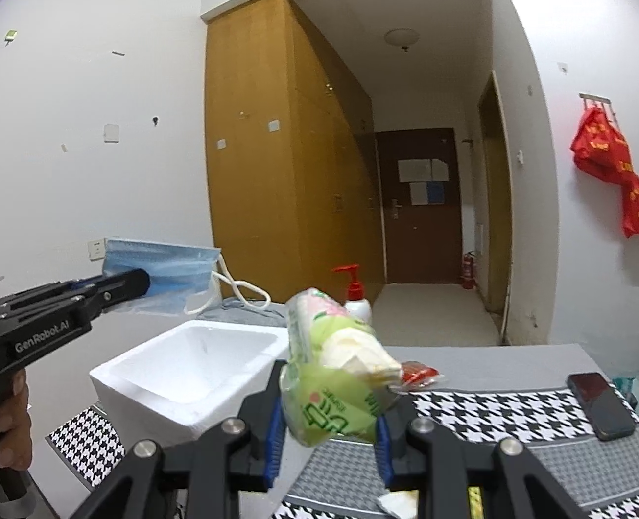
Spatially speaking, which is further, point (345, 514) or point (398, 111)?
point (398, 111)

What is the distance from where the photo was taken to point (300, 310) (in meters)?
0.130

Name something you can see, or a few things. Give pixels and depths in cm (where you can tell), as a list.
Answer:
- red-pump bottle [355, 295]: 44.8 cm
- green soft tissue pack [331, 394]: 7.8 cm
- houndstooth cloth [497, 398]: 36.2 cm
- red packet [419, 373]: 43.0 cm
- black phone [600, 404]
- box [189, 365]: 34.9 cm

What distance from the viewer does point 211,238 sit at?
5.778ft

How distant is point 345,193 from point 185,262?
2.291 meters

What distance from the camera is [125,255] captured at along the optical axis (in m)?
0.171

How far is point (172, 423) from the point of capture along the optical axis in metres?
0.166

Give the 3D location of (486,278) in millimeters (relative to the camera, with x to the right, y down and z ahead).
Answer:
(1683, 155, 2698)

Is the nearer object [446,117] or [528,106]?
[528,106]

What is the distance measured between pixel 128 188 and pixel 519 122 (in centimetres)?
212.7

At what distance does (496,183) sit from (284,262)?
6.720 feet

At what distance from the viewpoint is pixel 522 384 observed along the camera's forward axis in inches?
14.93

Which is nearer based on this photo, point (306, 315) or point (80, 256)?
point (306, 315)

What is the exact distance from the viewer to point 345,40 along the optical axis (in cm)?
214.2

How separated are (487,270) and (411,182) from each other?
1.625 m

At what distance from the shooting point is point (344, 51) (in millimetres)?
2345

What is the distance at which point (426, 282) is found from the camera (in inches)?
151.21

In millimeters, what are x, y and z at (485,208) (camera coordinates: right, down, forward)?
(1641, -548, 2642)
